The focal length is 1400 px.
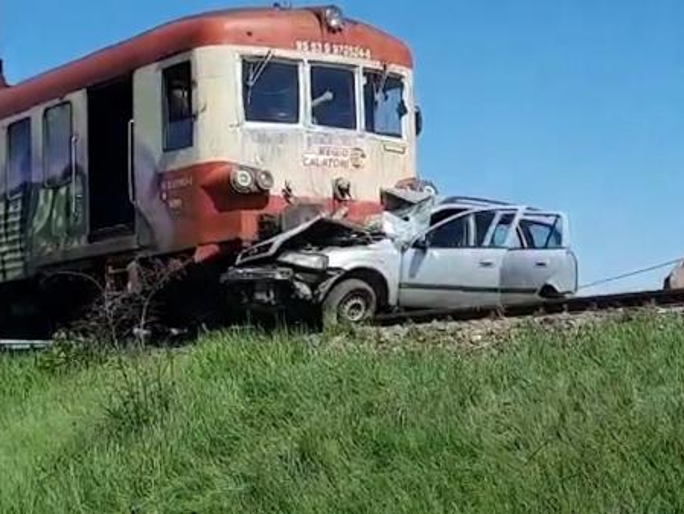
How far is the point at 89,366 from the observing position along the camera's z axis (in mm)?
11792

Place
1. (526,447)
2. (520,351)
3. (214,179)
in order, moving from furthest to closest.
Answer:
(214,179), (520,351), (526,447)

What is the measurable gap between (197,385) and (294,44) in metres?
5.51

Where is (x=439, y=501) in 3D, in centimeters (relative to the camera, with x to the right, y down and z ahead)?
(44, 110, 635)

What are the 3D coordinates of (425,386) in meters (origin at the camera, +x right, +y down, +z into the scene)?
(0.47, 0.73, 7.91)

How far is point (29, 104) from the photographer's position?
16227 mm

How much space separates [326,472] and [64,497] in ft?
6.03

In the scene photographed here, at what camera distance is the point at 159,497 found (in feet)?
25.3

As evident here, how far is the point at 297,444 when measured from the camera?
7607mm

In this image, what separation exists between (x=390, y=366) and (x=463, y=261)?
5.01m

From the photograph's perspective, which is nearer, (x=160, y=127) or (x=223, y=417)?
(x=223, y=417)

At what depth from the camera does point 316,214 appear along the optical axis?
13.6 metres

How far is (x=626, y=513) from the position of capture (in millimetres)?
5604

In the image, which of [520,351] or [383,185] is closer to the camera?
[520,351]

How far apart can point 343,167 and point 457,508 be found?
27.3ft

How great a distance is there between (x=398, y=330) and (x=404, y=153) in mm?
4606

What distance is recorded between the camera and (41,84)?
635 inches

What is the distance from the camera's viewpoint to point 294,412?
27.0 ft

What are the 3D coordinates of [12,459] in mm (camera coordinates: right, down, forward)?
(-2211, 1362, 9481)

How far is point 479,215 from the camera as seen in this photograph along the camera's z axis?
13828 mm

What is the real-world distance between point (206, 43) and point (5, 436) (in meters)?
4.85

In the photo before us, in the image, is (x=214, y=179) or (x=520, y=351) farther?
(x=214, y=179)

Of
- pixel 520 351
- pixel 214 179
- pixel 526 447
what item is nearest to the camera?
pixel 526 447
